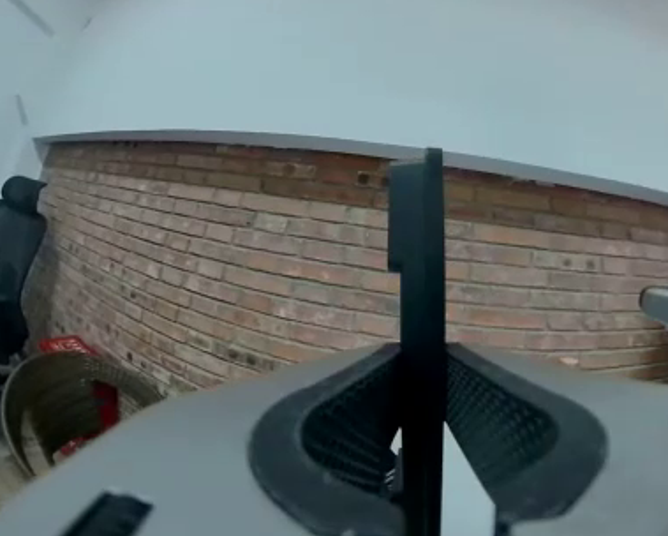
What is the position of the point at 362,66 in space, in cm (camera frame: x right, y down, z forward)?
(4.9, -57.5, 63.0)

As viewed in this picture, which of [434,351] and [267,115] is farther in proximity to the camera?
[267,115]

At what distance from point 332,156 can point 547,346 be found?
86.1 cm

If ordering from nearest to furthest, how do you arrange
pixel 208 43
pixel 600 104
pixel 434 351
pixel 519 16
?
pixel 434 351 → pixel 600 104 → pixel 519 16 → pixel 208 43

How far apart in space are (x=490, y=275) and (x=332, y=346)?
482 millimetres

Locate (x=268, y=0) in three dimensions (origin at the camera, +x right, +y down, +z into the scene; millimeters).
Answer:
(-342, -1000, 751)

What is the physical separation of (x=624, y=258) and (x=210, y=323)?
1332 millimetres

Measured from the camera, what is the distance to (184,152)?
0.964m

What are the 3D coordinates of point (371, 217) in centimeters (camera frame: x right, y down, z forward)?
(10.2, -14.2, 74.8)

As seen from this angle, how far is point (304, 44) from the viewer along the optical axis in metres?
0.688

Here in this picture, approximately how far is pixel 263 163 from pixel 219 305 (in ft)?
1.558

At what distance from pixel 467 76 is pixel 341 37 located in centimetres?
42.8

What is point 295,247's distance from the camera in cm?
81.0

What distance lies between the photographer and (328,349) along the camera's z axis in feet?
2.522

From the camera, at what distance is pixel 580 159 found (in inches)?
17.84

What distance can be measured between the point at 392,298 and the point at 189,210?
2.480 feet

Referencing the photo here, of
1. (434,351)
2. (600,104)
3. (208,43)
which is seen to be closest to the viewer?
(434,351)

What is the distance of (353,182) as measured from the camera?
767mm

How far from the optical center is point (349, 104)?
0.636m

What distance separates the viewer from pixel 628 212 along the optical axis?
500mm

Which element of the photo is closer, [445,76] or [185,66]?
[445,76]

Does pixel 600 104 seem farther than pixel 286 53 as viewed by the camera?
No

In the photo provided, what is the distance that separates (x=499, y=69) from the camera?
1.683 feet
